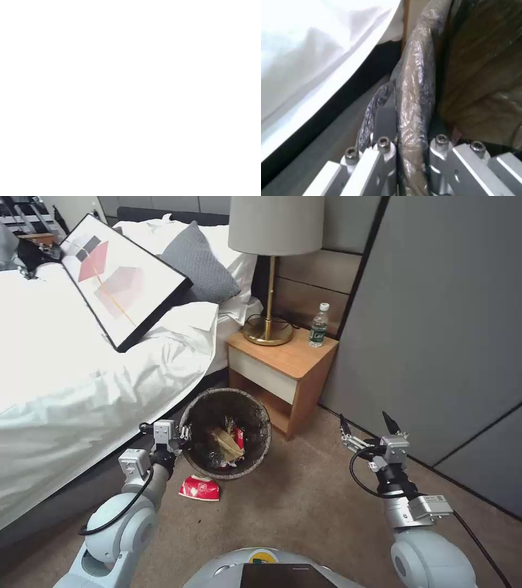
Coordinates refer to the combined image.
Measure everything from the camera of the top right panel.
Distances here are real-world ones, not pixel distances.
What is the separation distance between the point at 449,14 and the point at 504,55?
91 millimetres

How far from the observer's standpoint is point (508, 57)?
18.3cm

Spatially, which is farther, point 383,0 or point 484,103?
point 383,0

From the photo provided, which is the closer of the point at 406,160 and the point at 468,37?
the point at 406,160

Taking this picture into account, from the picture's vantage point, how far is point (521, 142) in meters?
0.206

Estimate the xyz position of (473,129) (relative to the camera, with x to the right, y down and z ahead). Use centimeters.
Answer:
(11.0, 3.1, 22.1)

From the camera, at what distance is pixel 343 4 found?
25.1 centimetres

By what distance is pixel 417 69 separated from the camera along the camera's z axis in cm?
11.2

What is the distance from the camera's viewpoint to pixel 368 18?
0.274 m

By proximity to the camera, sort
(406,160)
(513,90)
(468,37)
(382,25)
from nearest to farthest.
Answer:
(406,160) < (468,37) < (513,90) < (382,25)

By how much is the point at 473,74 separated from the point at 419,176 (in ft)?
0.465

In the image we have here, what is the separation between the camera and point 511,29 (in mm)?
168

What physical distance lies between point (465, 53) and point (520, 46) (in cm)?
6.0

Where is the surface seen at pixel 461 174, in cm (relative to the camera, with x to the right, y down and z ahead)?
(3.4, 2.8, 7.9)

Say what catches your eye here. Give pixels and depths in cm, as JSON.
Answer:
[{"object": "dark bag liner", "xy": [417, 86], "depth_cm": 10.9}]

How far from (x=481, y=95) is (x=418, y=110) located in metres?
0.141

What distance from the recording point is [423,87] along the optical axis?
0.109 m

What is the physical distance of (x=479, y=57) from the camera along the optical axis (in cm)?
18.2
